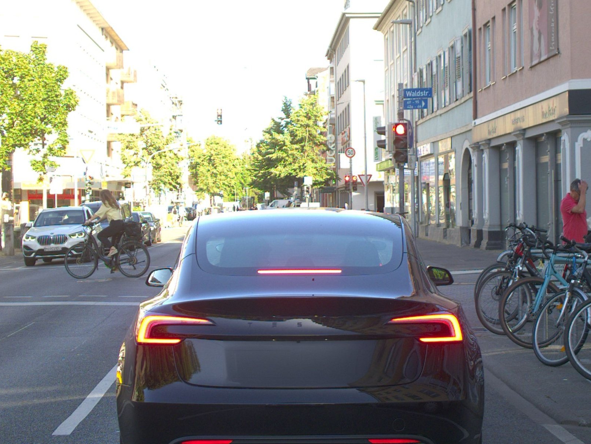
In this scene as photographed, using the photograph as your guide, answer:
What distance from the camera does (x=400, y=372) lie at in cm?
564

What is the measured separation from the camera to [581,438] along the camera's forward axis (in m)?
8.08

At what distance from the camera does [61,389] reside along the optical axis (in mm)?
10330

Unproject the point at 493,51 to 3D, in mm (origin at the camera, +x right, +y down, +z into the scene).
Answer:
(6057, -5184, 38701)

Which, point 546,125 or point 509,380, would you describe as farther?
point 546,125

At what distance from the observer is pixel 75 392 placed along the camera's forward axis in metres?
10.1

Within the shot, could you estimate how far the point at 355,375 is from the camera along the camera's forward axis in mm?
5728

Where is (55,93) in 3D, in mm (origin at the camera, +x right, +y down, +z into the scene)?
(-9870, -5246, 52149)

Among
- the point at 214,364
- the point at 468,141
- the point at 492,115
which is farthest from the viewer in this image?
the point at 468,141

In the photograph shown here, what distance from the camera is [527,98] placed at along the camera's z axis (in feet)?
109

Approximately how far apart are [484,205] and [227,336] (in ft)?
111

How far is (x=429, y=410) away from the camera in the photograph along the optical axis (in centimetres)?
567

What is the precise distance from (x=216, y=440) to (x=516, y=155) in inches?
1276

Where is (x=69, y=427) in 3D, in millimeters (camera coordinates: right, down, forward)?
(-1539, 1388, 8625)

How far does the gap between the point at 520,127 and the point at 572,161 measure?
6.29 m

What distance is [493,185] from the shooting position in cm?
3898

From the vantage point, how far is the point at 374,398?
5674 mm

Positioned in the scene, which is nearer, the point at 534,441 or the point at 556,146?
the point at 534,441

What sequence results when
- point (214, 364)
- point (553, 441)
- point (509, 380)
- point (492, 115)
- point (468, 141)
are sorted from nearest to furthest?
point (214, 364) → point (553, 441) → point (509, 380) → point (492, 115) → point (468, 141)

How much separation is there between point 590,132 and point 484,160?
12080mm

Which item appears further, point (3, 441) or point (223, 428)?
point (3, 441)

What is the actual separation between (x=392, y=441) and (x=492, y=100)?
3372cm

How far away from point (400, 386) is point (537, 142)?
2736 centimetres
